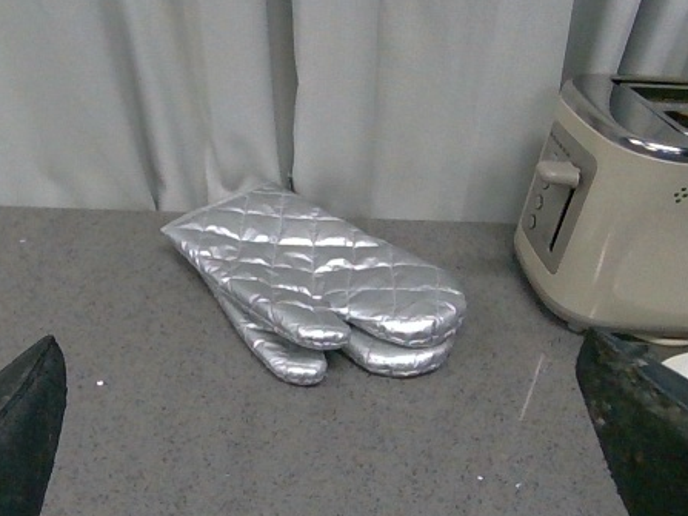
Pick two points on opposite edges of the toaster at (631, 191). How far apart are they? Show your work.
Actual size ~ 22.4 cm
Endpoints: (631, 79), (631, 331)
Size in the image = 331 - 79 = 252 px
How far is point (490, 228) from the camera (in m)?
0.683
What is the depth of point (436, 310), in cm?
48.3
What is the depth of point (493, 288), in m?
0.591
